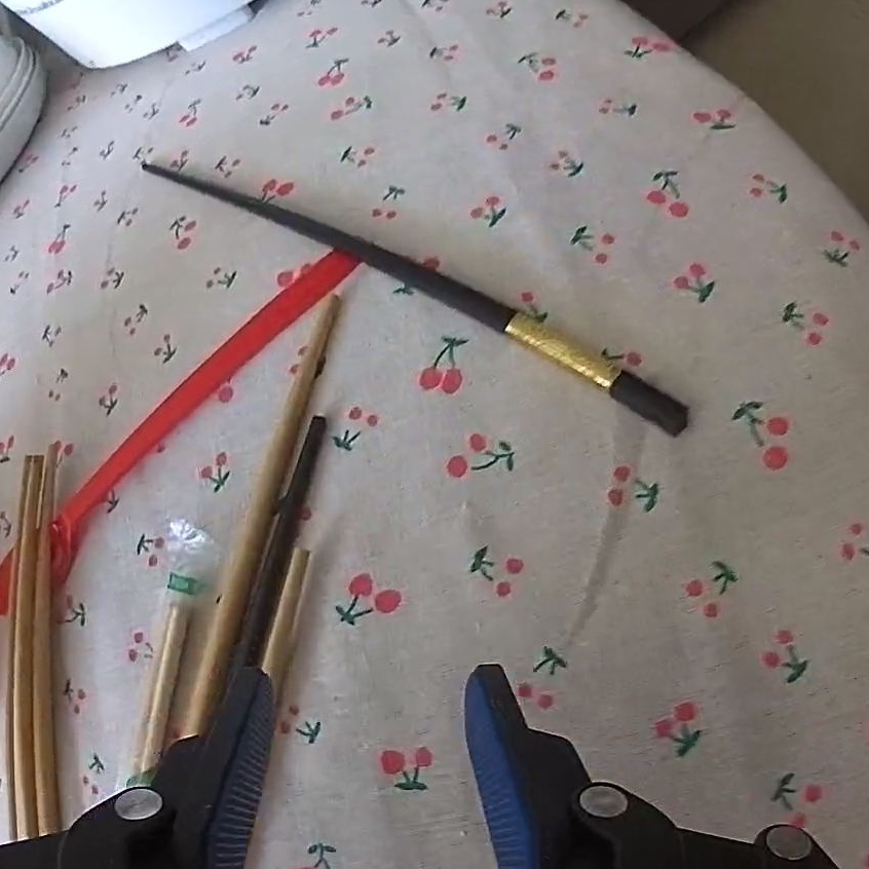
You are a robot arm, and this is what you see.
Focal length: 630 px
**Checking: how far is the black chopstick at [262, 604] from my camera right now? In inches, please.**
approximately 6.8 inches

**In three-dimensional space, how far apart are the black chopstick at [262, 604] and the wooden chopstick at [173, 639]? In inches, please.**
approximately 1.2 inches

